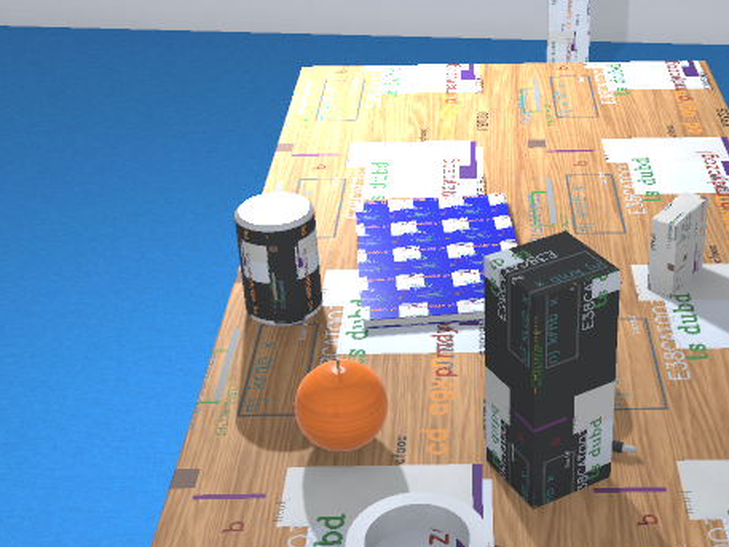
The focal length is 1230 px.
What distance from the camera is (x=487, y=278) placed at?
903mm

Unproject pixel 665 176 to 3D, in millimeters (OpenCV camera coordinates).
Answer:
(352, -114, 1416)

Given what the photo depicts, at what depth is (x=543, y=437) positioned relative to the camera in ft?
2.985

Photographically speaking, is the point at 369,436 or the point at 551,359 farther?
the point at 369,436

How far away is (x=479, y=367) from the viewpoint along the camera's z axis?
1108mm

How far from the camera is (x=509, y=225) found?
4.306ft

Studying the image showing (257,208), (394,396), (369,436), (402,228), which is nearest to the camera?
(369,436)

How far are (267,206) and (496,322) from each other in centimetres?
33.2

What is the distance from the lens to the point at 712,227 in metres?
1.305

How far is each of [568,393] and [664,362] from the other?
8.98 inches

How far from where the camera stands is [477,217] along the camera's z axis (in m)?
1.332

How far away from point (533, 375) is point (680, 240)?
355 mm

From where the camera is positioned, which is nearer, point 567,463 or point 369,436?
point 567,463

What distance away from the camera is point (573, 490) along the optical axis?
953 millimetres

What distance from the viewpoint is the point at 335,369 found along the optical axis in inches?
39.32

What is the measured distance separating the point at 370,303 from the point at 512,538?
0.340m

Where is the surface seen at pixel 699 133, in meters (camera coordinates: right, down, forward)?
(0.419, -0.176, 1.515)

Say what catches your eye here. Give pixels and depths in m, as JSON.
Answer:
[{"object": "book", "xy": [428, 257], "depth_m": 1.264}, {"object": "box", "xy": [677, 243], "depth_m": 1.161}]
